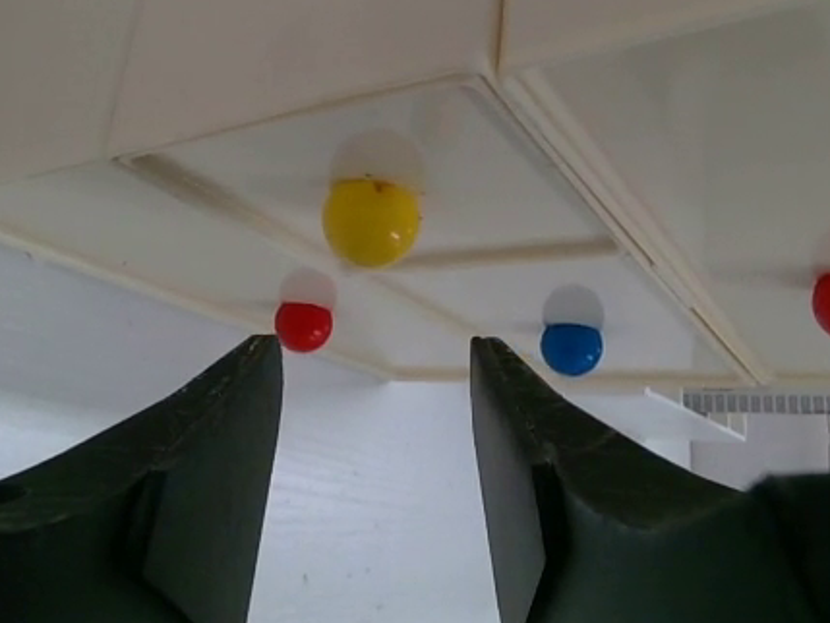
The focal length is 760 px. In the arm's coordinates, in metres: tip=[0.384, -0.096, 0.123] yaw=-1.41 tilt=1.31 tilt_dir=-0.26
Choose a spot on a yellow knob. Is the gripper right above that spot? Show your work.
Yellow knob: at (372, 221)
Where the gripper would land: (32, 370)
Offset right in the picture ≈ -0.007 m (as if seen from straight overhead; perspective puts the point's pixel right of the landing spot)
Offset up in the picture ≈ 0.023 m
Picture right, in the arm's axes = (cos(yaw), sin(yaw)) = (cos(-1.41), sin(-1.41)) = (0.160, -0.987)
Picture up, in the arm's axes = (-sin(yaw), cos(yaw)) = (0.987, 0.160)
Move = offset right × picture right + offset up × picture up = -0.007 × (0.160, -0.987) + 0.023 × (0.987, 0.160) = (0.022, 0.011) m
Goal = tip + move = (0.384, -0.096) + (0.022, 0.011) = (0.406, -0.085) m
Distance to move = √(0.022² + 0.011²) = 0.025 m
Lined up (within 0.02 m)? 0.025 ≥ 0.02, so no
